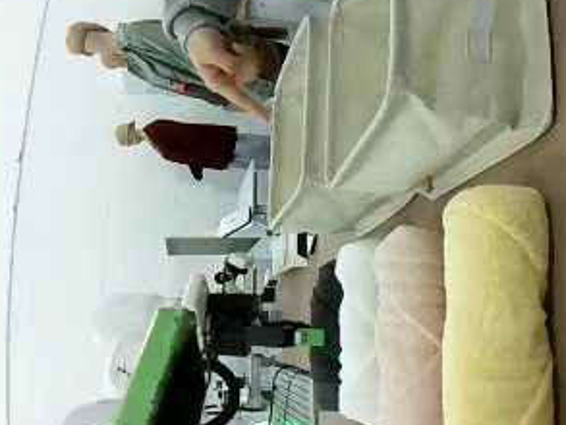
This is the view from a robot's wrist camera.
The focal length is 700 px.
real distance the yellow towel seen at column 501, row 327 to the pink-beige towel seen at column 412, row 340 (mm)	183
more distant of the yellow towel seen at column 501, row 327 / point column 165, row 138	point column 165, row 138
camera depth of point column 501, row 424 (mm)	445
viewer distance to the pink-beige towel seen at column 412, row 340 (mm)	636
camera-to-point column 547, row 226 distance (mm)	486
